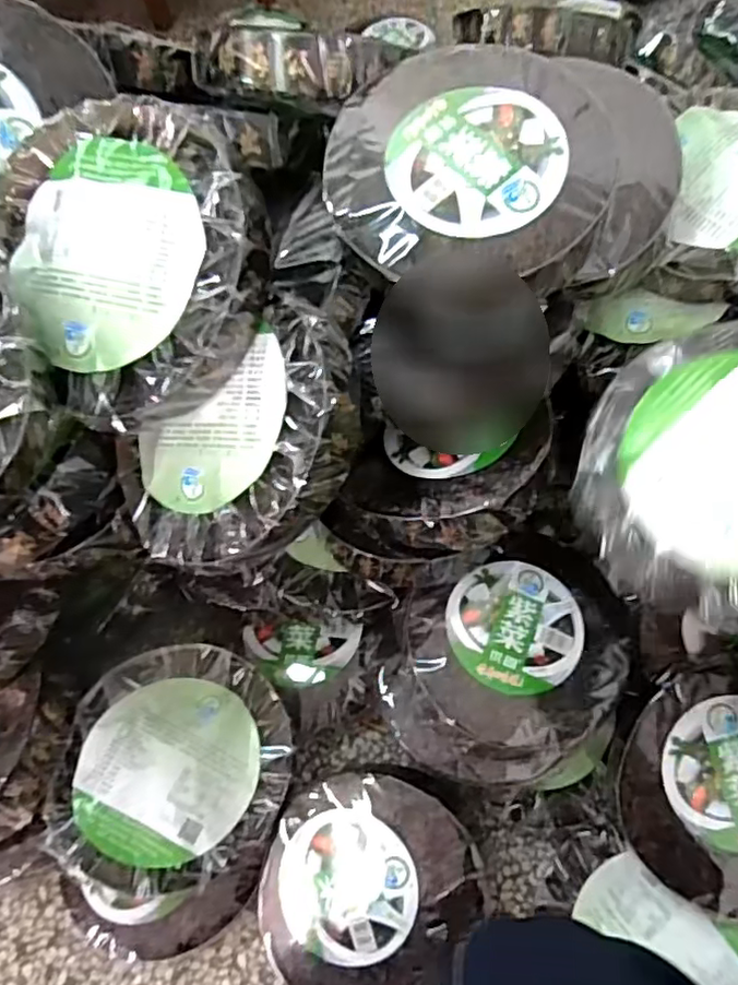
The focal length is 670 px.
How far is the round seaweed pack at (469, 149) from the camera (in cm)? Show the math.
Edge pixels: (324, 162), (617, 162)
Real span ~ 20.3 cm
Apparent span = 617 - 324 = 293 px
Distance from the camera = focal length * real span / apparent span = 670 * 20.3 / 293 = 46.4 cm
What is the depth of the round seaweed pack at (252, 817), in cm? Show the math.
Edge pixels: (171, 644), (171, 892)
Real span ~ 21.9 cm
Apparent span = 892 - 644 = 248 px
Distance from the camera = focal length * real span / apparent span = 670 * 21.9 / 248 = 59.2 cm
